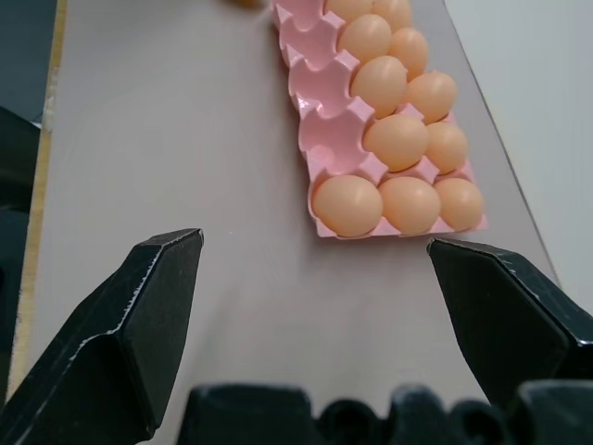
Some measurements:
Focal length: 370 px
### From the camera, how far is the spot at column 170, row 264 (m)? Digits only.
0.076

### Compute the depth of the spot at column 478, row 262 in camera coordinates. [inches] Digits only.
3.1

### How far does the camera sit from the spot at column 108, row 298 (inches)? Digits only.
2.4

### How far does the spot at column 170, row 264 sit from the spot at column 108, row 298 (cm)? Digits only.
1.7

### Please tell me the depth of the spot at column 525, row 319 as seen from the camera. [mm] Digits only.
65

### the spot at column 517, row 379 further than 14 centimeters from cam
nope

